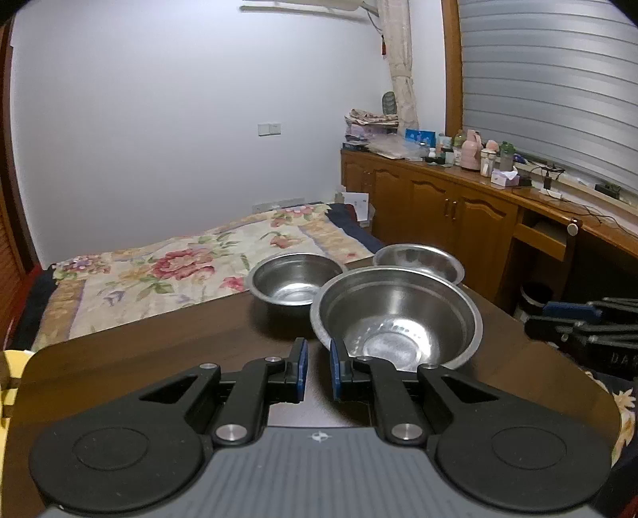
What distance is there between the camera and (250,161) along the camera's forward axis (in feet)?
6.485

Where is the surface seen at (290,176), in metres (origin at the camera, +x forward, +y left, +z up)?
(2.159, 0.242, 0.764)

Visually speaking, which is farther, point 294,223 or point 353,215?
point 353,215

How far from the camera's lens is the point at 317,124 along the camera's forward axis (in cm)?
205.9

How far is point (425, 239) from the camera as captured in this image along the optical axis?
5.442 ft

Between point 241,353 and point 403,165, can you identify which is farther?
point 403,165

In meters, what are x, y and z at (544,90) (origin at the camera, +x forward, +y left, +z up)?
(1.023, -1.217, 1.019)

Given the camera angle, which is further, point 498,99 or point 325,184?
point 325,184

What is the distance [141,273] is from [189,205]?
1.049m

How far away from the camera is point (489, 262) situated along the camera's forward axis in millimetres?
1270

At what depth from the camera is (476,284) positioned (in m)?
1.382

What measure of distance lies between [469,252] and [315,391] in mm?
1356

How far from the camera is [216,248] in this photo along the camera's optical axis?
1.192 m

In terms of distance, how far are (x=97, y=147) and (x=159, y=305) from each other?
1479 millimetres

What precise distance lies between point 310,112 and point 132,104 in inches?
51.03

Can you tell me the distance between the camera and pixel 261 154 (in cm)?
199.0

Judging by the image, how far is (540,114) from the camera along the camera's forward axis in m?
1.116
